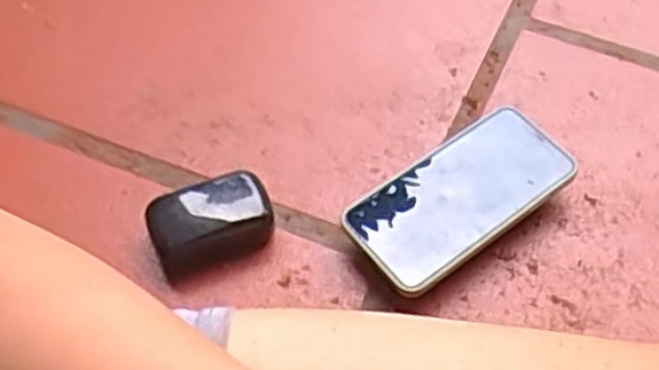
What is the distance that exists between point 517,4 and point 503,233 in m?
0.238

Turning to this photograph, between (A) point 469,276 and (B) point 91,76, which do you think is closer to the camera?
(A) point 469,276

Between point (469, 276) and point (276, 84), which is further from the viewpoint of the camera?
point (276, 84)

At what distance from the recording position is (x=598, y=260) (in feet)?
1.729

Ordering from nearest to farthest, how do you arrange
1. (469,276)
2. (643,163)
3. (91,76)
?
(469,276) < (643,163) < (91,76)

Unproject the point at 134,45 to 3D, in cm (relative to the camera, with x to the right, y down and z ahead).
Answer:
(-14.8, -10.9, 65.9)

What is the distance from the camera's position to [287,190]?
572 millimetres

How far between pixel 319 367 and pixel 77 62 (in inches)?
15.69

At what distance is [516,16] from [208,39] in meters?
0.252

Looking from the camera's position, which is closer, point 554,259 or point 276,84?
point 554,259

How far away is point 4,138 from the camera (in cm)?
61.8

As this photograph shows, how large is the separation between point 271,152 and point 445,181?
0.427 feet

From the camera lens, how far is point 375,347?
34.1cm

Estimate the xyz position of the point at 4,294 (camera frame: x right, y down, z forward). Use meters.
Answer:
(-0.114, 0.039, 0.308)

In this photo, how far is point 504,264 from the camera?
20.81 inches

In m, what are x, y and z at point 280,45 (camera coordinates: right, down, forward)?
(-0.037, -0.111, 0.650)

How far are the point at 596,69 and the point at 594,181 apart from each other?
0.114 metres

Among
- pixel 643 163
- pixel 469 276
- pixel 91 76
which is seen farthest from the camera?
pixel 91 76

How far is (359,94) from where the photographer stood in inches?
24.16

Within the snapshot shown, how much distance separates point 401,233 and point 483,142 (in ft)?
0.309

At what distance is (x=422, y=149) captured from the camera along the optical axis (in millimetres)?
590

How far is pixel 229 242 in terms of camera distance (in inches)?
20.85

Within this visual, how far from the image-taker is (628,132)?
0.586 m
